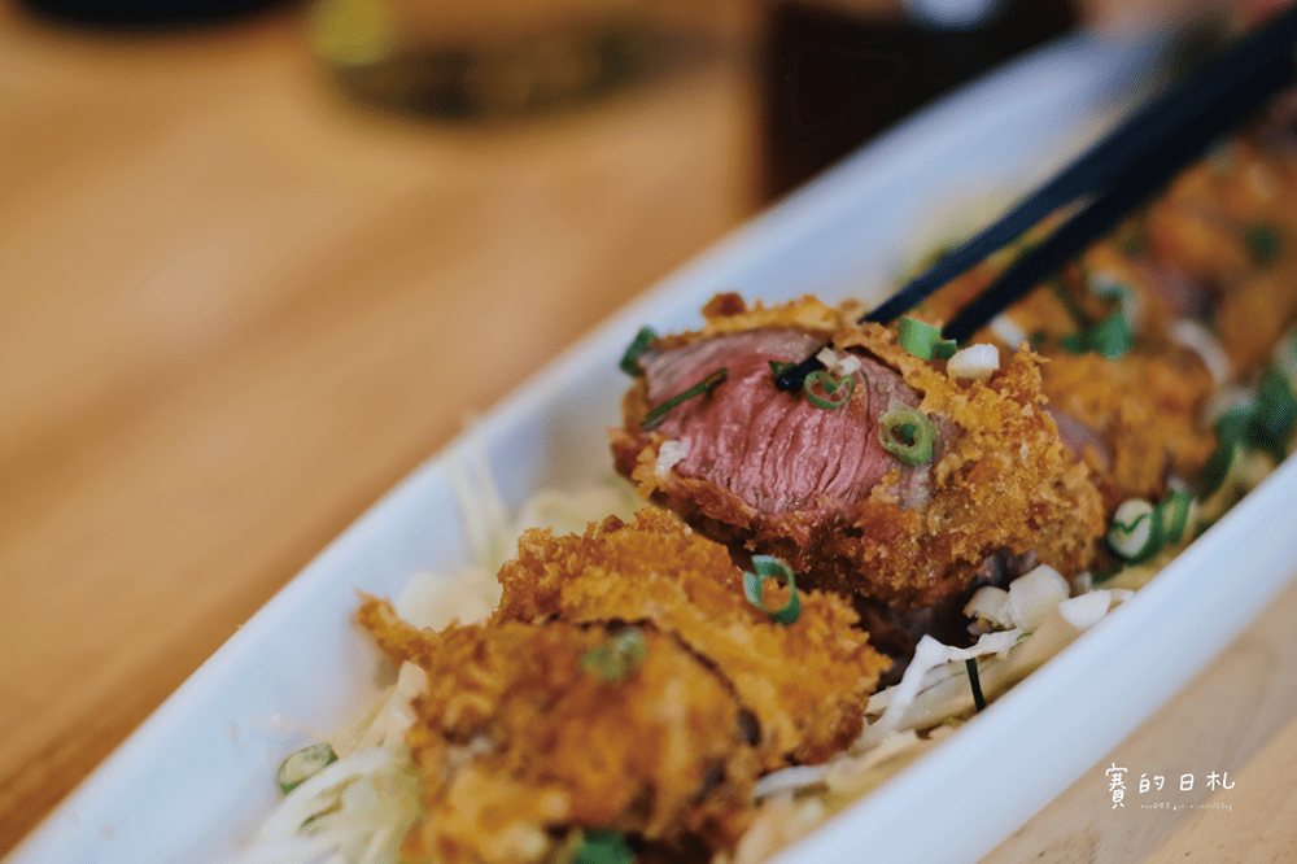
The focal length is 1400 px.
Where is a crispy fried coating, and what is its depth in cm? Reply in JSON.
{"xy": [634, 715], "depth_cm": 11.8}
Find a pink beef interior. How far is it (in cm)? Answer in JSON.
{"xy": [777, 426], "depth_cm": 14.5}
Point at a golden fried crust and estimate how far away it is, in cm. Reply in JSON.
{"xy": [882, 533], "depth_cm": 13.9}
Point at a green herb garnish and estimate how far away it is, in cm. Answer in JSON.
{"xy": [684, 397], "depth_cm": 15.1}
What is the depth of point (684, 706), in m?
0.120
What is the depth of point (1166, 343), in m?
0.189
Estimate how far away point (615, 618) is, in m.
0.129
